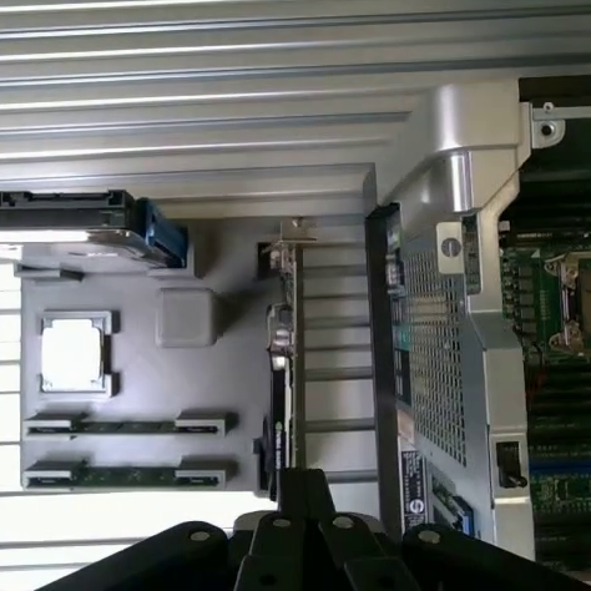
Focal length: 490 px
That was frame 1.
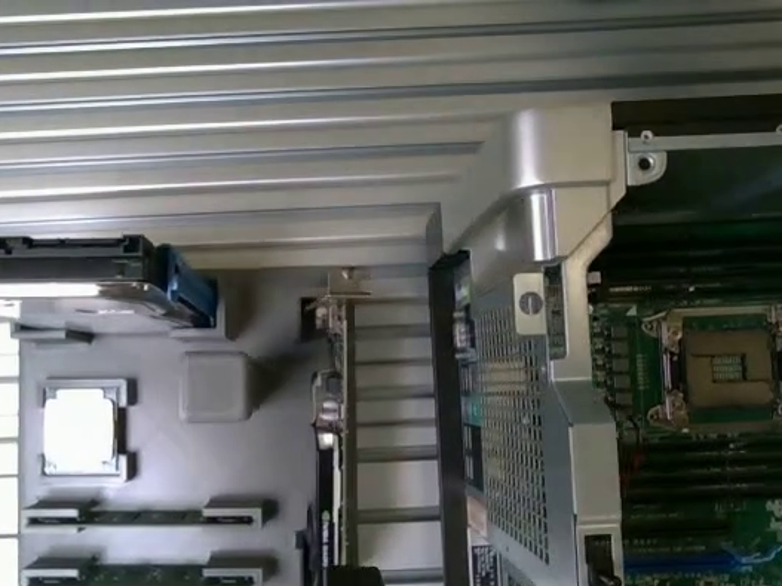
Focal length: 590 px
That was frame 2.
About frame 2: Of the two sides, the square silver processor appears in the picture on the left.
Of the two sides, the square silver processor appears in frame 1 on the left.
